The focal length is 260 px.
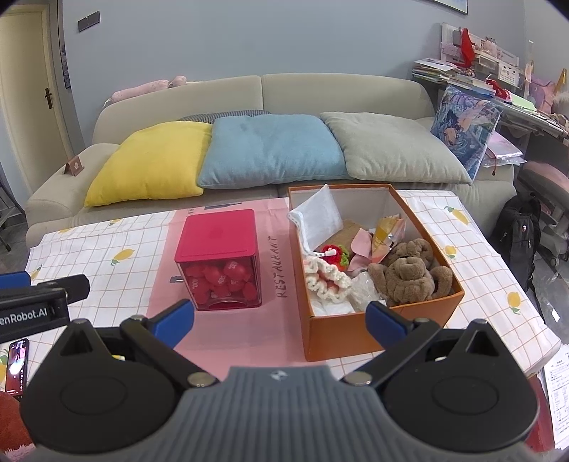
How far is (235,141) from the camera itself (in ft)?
2.459

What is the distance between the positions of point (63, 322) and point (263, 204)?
1.916 ft

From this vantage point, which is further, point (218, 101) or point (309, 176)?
point (218, 101)

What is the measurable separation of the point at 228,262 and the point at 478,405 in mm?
361

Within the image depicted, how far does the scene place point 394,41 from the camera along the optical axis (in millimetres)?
1164

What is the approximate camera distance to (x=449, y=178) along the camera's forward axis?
706mm

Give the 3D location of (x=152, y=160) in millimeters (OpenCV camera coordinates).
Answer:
(-382, -237, 704)

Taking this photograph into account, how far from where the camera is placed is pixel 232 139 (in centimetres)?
75.8

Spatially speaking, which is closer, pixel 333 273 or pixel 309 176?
pixel 333 273

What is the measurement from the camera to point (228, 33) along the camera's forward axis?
1.114 meters

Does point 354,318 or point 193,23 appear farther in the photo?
point 193,23

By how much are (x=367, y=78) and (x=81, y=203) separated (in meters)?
1.491

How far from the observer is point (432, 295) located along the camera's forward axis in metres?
0.317

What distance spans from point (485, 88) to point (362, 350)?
4.302 ft

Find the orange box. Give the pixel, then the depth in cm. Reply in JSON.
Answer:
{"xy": [356, 332], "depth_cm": 30.9}

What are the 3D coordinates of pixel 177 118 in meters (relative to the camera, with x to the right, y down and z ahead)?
(-0.531, -0.622, 1.188)

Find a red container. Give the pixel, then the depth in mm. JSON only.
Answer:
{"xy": [219, 258], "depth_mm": 362}

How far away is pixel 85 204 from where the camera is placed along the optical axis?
2.335 feet

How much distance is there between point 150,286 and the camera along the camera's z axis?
47.5 cm
